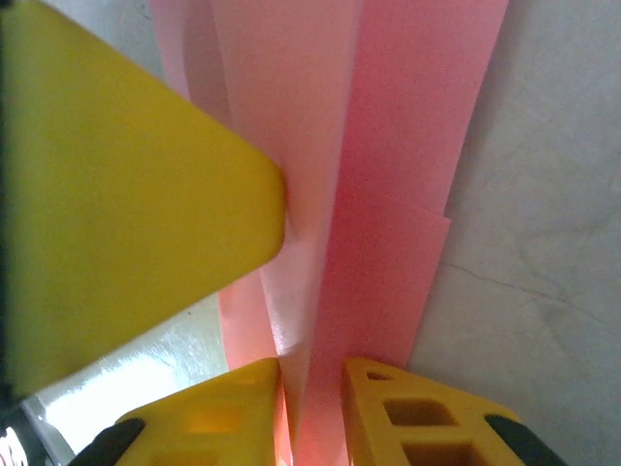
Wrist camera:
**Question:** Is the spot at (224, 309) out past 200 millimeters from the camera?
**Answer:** no

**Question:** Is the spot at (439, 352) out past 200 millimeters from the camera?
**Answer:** no

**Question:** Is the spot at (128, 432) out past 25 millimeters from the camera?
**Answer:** yes

